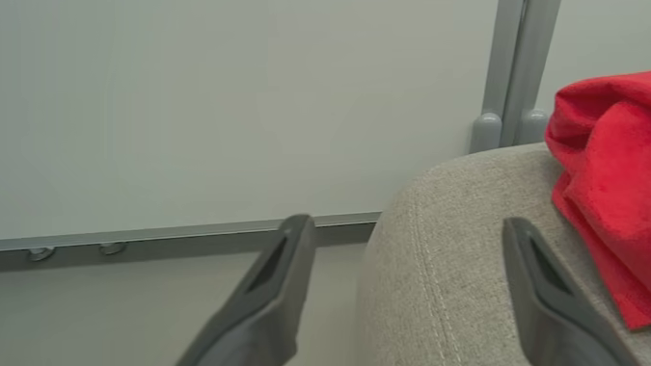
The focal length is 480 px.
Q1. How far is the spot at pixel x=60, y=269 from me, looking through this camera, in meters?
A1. about 0.76 meters

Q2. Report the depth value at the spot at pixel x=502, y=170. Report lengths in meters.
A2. about 0.32 meters

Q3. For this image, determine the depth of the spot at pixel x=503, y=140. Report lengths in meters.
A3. about 0.63 meters

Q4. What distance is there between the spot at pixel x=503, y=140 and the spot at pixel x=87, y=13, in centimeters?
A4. about 51 centimeters

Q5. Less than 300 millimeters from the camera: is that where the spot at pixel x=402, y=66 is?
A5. nope

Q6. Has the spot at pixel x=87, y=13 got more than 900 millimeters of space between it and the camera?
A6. nope

